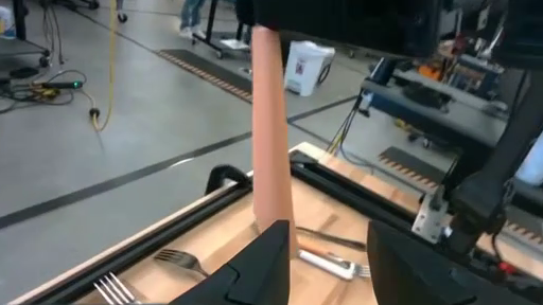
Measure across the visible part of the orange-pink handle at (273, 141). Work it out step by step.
True size ≈ 1.5 cm
Edge pixels: (252, 143), (287, 140)
Size in the image = √((287 − 252)² + (143 − 140)²) = 35 px
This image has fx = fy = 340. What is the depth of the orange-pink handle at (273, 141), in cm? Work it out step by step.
Depth = focal length × true size ÷ size in the image = 340 × 1.5 ÷ 35 = 14.6 cm
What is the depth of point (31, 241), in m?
1.38
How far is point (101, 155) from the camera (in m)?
2.02
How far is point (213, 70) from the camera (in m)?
3.89
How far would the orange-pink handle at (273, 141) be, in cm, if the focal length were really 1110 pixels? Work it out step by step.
Depth = focal length × true size ÷ size in the image = 1110 × 1.5 ÷ 35 = 47.6 cm
